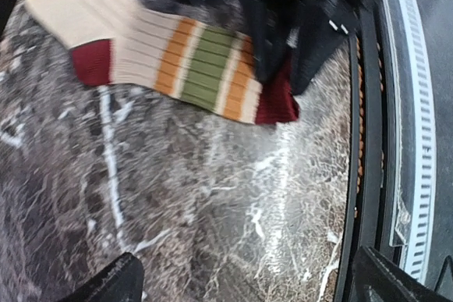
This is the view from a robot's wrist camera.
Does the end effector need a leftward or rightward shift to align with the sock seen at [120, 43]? Left for the sock seen at [120, 43].
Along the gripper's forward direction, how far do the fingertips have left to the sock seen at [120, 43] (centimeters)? 16.0cm more.
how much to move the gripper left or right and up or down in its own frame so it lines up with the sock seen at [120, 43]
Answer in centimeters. You'd move 11.1cm left and 6.8cm up.
